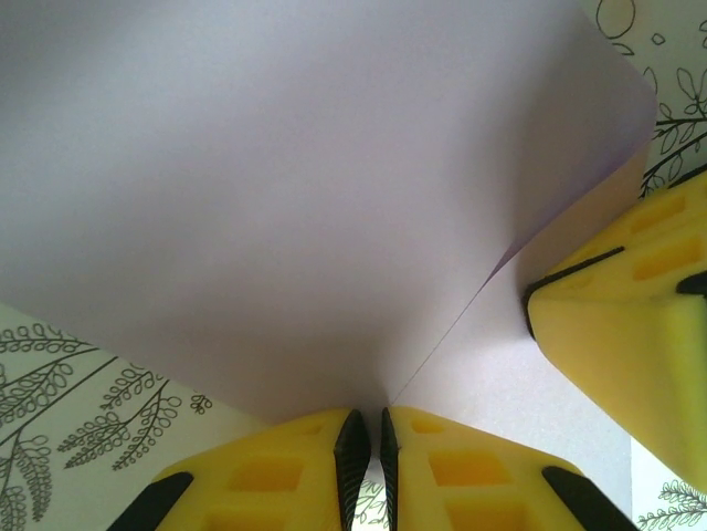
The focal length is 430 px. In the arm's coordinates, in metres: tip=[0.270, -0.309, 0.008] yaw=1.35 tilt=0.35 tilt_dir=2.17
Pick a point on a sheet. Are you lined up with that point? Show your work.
Sheet: at (309, 199)
Spot straight below the gripper: (365, 423)
Gap right in the image ≈ -0.011 m
Gap up in the image ≈ 0.049 m
Image right, in the arm's axes = (cos(yaw), sin(yaw)) = (cos(1.35), sin(1.35)) = (0.219, 0.976)
Image up, in the arm's axes = (-sin(yaw), cos(yaw)) = (-0.976, 0.219)
Move = gap right × image right + gap up × image up = -0.011 × (0.219, 0.976) + 0.049 × (-0.976, 0.219) = (-0.050, 0.000) m
Target = tip + move = (0.270, -0.309) + (-0.050, 0.000) = (0.220, -0.309) m
Length of the move = √((-0.050)² + 0.000²) = 0.050 m
Lined up (within 0.02 m)? 0.050 ≥ 0.02, so no
